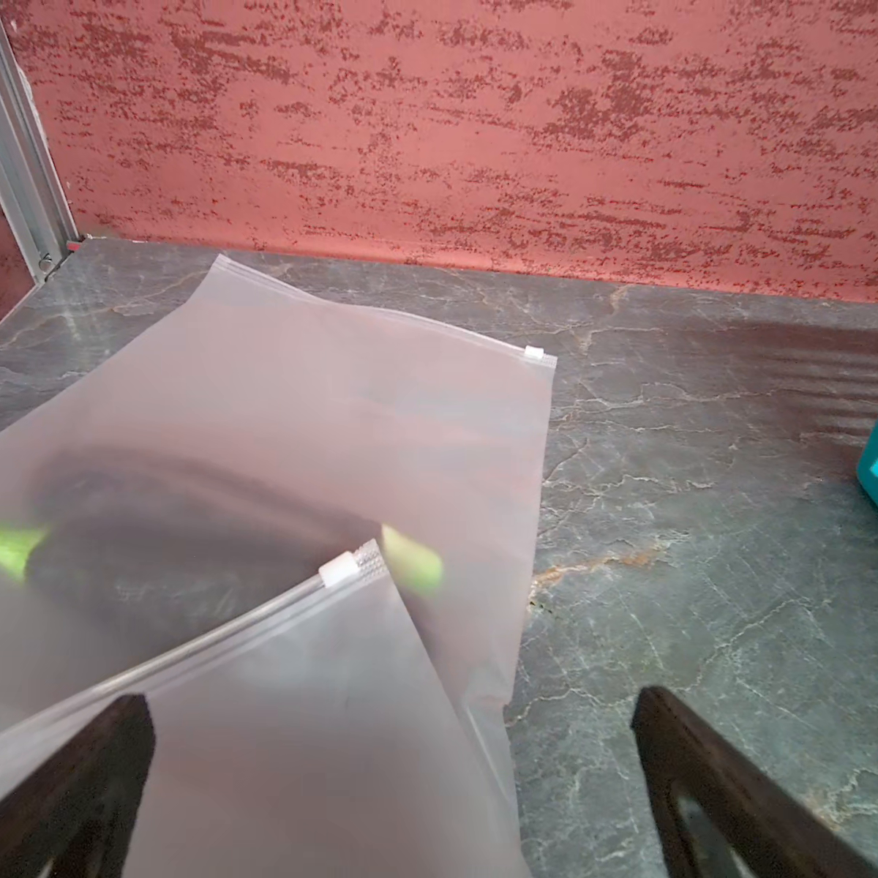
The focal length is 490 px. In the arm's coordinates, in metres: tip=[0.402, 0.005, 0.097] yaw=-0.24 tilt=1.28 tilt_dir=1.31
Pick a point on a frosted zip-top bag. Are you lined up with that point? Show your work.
Frosted zip-top bag: at (303, 379)
Going straight down, the gripper lands at: (370, 821)
Error right in the image ≈ -0.046 m
Error up in the image ≈ 0.198 m
Image right, in the arm's axes = (cos(yaw), sin(yaw)) = (cos(-0.24), sin(-0.24)) = (0.971, -0.238)
Image up, in the arm's axes = (-sin(yaw), cos(yaw)) = (0.238, 0.971)
Move = error right × image right + error up × image up = -0.046 × (0.971, -0.238) + 0.198 × (0.238, 0.971) = (0.002, 0.203) m
Goal = tip + move = (0.402, 0.005) + (0.002, 0.203) = (0.404, 0.208) m
Length of the move = √(0.002² + 0.203²) = 0.203 m
Lined up (within 0.02 m)? 0.203 ≥ 0.02, so no
